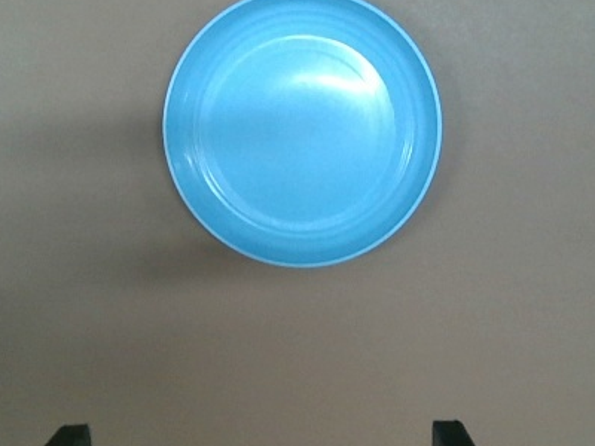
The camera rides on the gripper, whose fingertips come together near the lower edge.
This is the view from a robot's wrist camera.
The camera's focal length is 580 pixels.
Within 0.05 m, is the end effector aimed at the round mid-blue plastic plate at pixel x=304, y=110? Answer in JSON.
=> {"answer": false}
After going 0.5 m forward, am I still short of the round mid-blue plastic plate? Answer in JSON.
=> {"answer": false}
